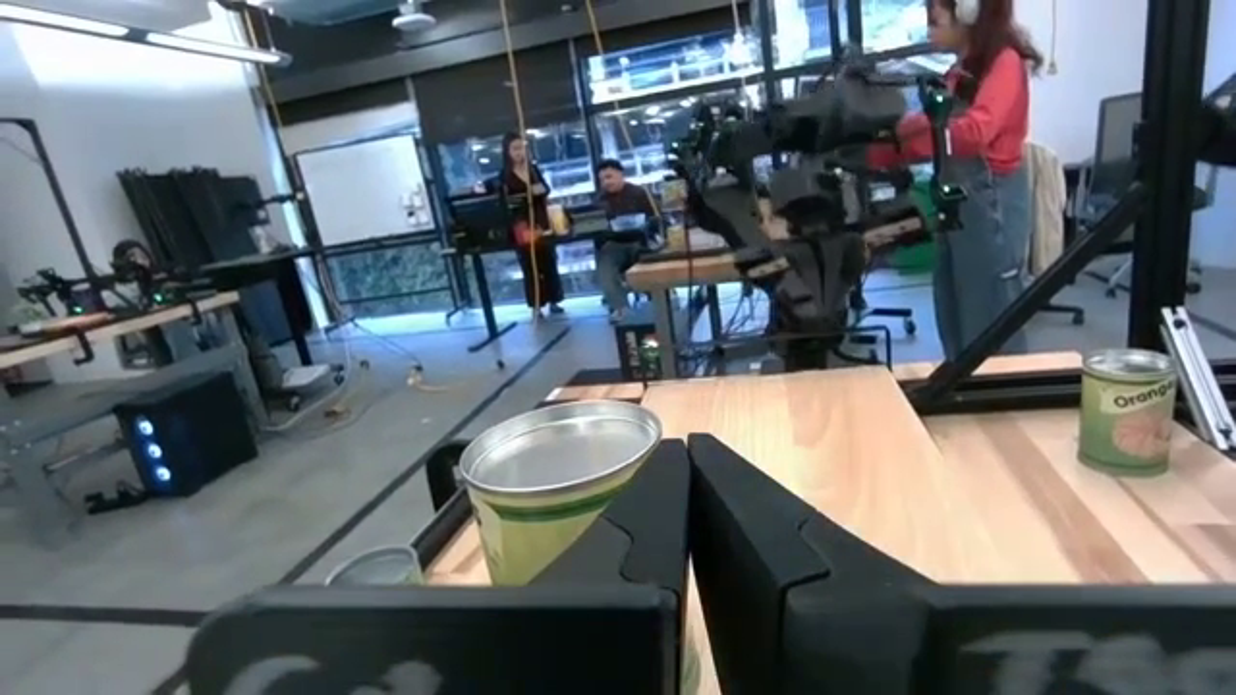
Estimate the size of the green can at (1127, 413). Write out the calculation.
Physical size ≈ 11.1 cm
Endpoints: (1124, 473), (1131, 350)
Size in the image = √((1131 - 1124)² + (473 - 350)²) = 123 px
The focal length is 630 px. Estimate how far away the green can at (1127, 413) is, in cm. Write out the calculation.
Distance = focal length × physical size / size in the image = 630 × 11.1 / 123 = 56.9 cm
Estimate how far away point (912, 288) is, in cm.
379.4
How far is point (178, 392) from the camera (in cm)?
289.7
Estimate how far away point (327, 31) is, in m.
4.989
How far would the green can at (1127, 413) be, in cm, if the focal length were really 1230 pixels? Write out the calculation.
Distance = focal length × physical size / size in the image = 1230 × 11.1 / 123 = 111.0 cm
